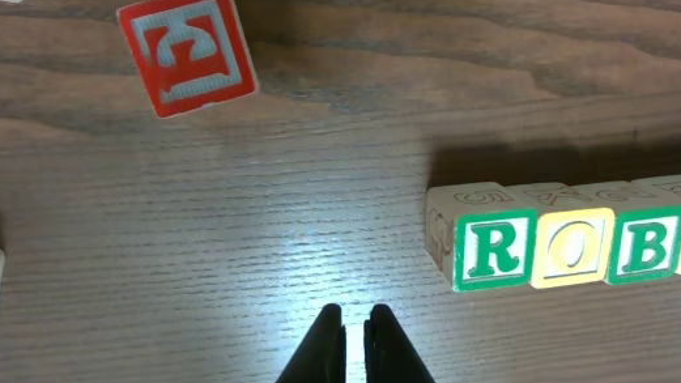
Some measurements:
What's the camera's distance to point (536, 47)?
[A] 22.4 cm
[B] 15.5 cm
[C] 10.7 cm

[B] 15.5 cm

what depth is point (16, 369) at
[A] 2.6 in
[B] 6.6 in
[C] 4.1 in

[B] 6.6 in

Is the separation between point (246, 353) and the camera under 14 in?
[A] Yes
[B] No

[A] Yes

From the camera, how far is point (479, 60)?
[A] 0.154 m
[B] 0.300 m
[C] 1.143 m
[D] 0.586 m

[A] 0.154 m

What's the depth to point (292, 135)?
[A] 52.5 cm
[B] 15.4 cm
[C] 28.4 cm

[B] 15.4 cm

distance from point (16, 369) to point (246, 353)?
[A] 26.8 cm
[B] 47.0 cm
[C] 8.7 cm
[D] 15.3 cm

[C] 8.7 cm

